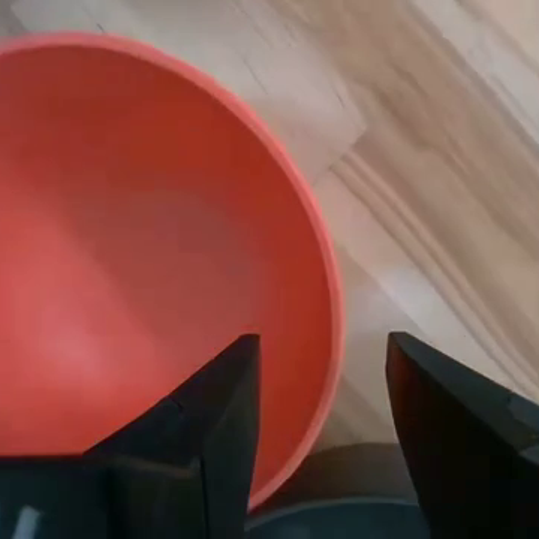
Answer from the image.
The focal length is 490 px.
### Along the approach direction, how far is the red bowl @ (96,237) past the fingertips?
around 9.2 cm

### In which lateral direction, left or right, does the red bowl sit relative to the gripper?
left

